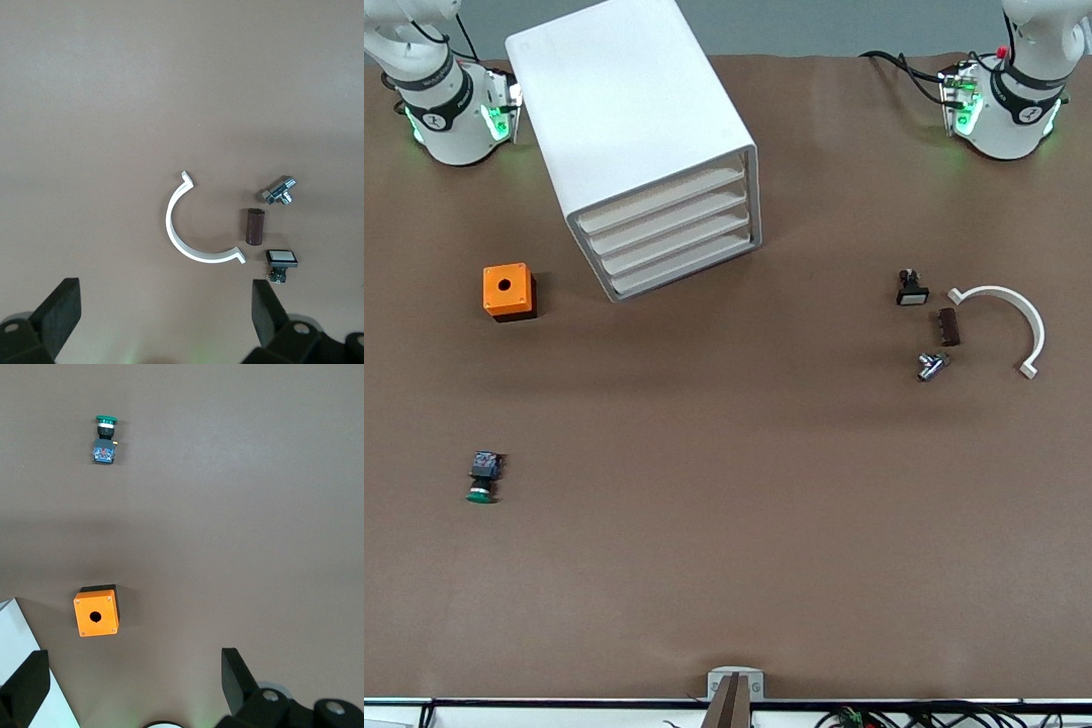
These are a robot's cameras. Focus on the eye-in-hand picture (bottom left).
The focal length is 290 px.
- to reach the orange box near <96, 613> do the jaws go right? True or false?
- False.
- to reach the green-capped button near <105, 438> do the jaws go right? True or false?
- False.
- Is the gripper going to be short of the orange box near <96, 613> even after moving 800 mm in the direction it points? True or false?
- False.
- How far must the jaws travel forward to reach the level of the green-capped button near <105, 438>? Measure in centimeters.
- 38.4 cm.
